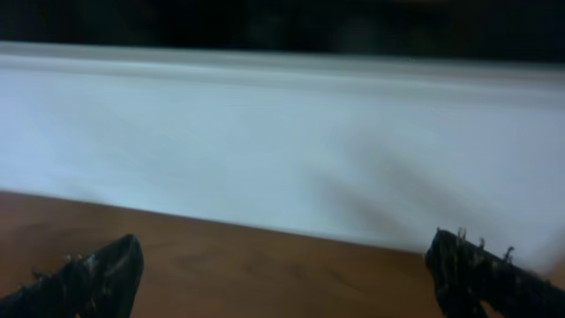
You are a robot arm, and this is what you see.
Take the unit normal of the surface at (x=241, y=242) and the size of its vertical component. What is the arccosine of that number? approximately 0 deg
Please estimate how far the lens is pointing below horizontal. approximately 43 deg
